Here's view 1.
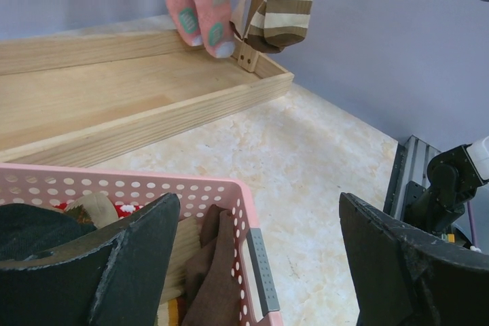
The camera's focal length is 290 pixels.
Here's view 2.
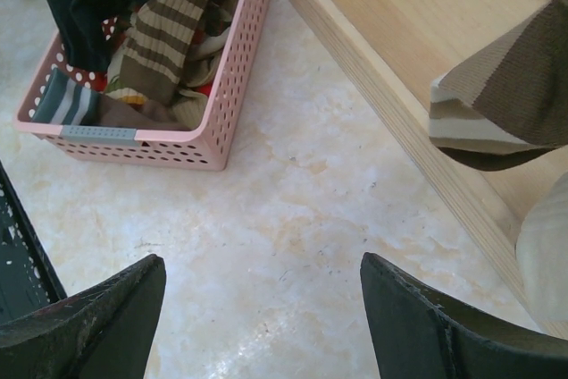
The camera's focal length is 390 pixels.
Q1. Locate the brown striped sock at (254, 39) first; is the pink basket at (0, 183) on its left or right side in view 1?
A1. left

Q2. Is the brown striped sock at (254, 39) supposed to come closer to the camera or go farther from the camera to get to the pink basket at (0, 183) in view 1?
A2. closer

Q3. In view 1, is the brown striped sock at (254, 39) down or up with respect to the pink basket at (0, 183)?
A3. up

